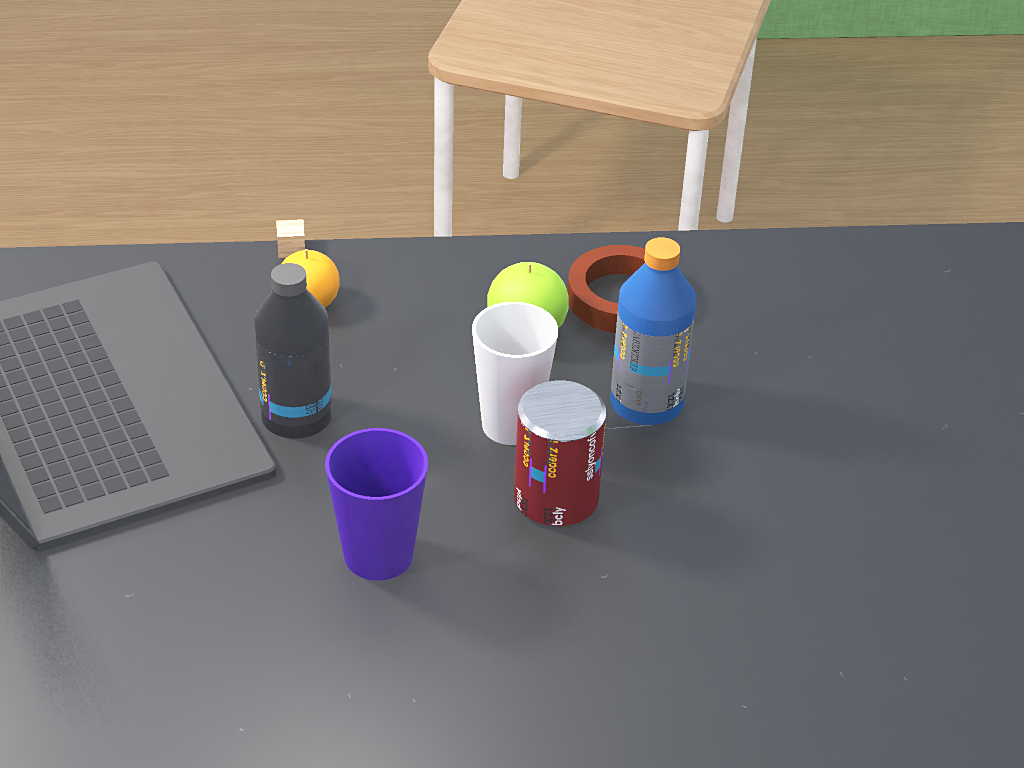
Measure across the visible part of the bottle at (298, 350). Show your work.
Actual span ≈ 6.1 cm
Endpoints: (257, 353), (328, 348)
Span in the image = √((328 − 257)² + (353 − 348)²) = 71 px
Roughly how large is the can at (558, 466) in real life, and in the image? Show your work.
Actual span ≈ 12.6 cm
Endpoints: (556, 526), (563, 381)
Span in the image = √((563 − 556)² + (526 − 381)²) = 145 px
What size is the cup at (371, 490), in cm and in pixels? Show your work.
Actual span ≈ 12.5 cm
Endpoints: (358, 575), (382, 428)
Span in the image = √((382 − 358)² + (575 − 428)²) = 149 px
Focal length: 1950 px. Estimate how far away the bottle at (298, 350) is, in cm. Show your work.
Depth = focal length × actual span ÷ span in the image = 1950 × 6.1 ÷ 71 = 167.5 cm
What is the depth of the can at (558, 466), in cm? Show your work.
Depth = focal length × actual span ÷ span in the image = 1950 × 12.6 ÷ 145 = 169.4 cm
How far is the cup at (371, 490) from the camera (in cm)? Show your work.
Depth = focal length × actual span ÷ span in the image = 1950 × 12.5 ÷ 149 = 163.6 cm
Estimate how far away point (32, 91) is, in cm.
353.8
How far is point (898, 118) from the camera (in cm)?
356.1
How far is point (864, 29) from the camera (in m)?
3.749
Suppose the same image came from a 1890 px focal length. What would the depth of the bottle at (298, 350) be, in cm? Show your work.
Depth = focal length × actual span ÷ span in the image = 1890 × 6.1 ÷ 71 = 162.4 cm
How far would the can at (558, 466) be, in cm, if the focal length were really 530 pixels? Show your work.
Depth = focal length × actual span ÷ span in the image = 530 × 12.6 ÷ 145 = 46.1 cm
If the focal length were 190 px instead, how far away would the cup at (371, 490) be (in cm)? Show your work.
Depth = focal length × actual span ÷ span in the image = 190 × 12.5 ÷ 149 = 15.9 cm
